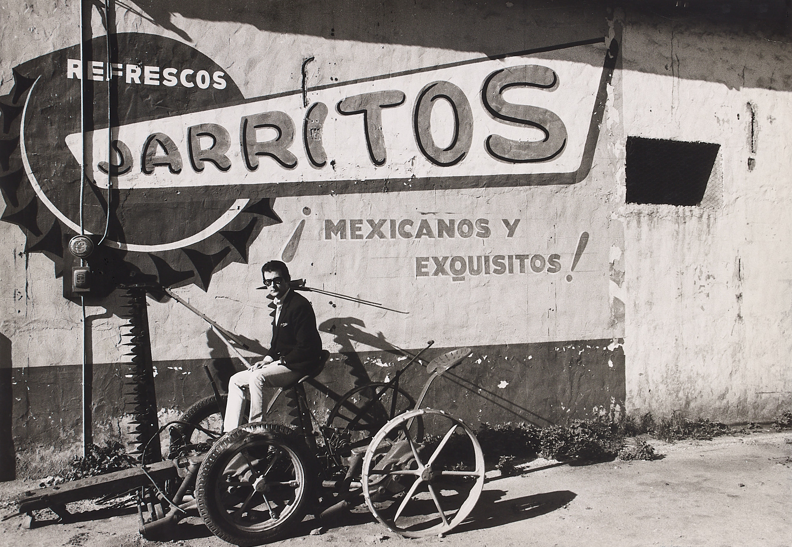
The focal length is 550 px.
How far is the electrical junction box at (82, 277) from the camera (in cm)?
454.3
